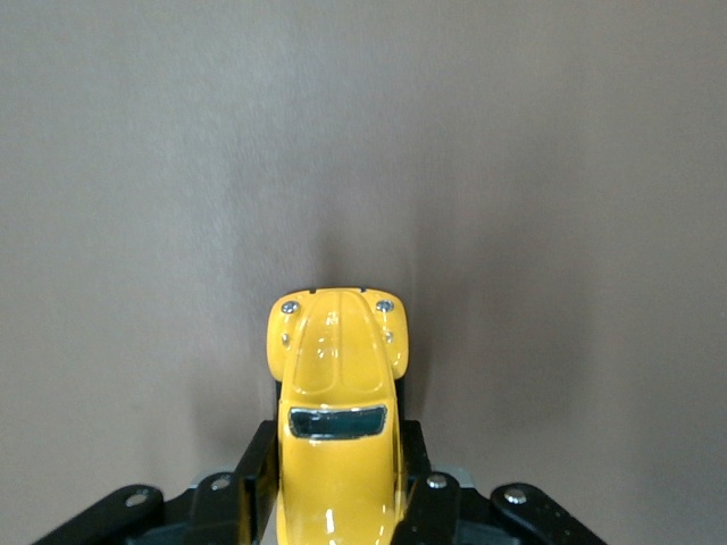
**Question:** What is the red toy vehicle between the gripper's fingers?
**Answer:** A toy car, but it is yellow.

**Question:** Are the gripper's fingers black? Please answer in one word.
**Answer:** Yes

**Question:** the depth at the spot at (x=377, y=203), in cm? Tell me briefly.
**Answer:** Approximately 15.5 cm.

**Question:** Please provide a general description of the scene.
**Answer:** A glossy toy car is held between the black jaws of a gripper at the bottom of the view. Behind it is a plain, smooth grey surface with soft shadows. No other objects are visible on that surface.

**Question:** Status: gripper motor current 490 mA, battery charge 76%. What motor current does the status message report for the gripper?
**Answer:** The reported gripper motor current is 490 mA.

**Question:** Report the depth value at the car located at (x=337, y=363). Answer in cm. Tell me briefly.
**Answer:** About 13.3 cm.

